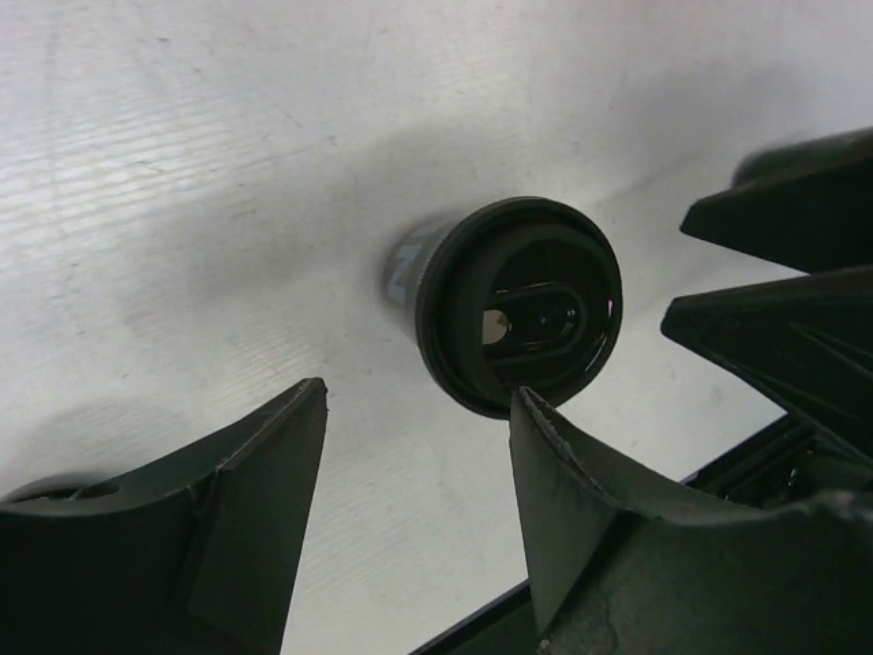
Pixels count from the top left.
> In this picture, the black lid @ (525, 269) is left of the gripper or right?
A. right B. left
A
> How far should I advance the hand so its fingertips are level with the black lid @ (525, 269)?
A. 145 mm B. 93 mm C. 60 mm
C
